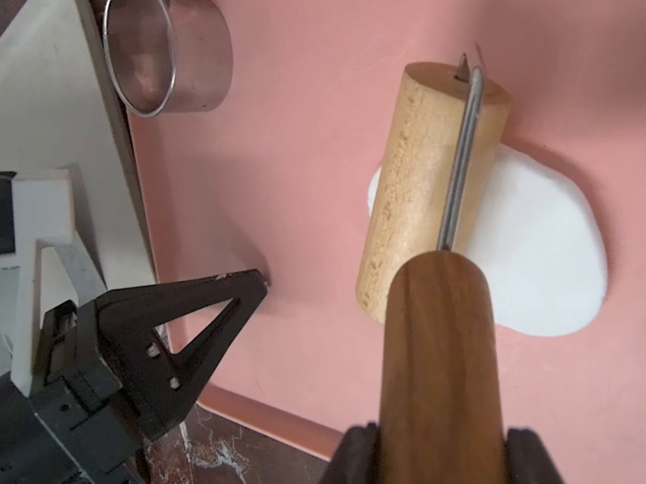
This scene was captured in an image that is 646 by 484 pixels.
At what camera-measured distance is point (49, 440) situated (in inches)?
10.35

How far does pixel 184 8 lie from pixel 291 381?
213 mm

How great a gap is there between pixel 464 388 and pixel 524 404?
14.4 centimetres

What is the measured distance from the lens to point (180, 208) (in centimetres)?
36.2

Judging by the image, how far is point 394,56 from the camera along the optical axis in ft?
0.673

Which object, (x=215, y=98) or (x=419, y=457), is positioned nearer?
(x=419, y=457)

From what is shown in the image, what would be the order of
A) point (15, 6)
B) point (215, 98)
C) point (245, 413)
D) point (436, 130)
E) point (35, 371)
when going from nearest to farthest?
point (436, 130), point (35, 371), point (215, 98), point (245, 413), point (15, 6)

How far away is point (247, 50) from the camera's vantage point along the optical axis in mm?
274

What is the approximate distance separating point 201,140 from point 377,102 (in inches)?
5.76

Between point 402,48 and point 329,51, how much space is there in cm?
4.4

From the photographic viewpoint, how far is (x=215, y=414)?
0.404 m

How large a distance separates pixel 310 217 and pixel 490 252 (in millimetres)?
112

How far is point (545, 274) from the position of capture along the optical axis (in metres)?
0.175

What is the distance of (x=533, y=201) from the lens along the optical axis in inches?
6.63

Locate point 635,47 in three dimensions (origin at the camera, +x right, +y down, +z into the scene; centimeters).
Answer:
(10.5, -6.1, 13.4)

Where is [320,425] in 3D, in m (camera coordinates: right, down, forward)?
(0.003, 0.102, 0.311)

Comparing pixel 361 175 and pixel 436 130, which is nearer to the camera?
pixel 436 130

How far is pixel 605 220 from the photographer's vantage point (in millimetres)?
157

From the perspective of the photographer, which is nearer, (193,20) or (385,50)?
(385,50)

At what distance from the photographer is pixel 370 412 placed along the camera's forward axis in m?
0.276

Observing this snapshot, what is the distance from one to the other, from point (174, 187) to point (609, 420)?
0.299 meters

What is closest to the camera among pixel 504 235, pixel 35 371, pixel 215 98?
pixel 504 235

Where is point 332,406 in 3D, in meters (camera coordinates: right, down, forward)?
(0.009, 0.088, 0.299)
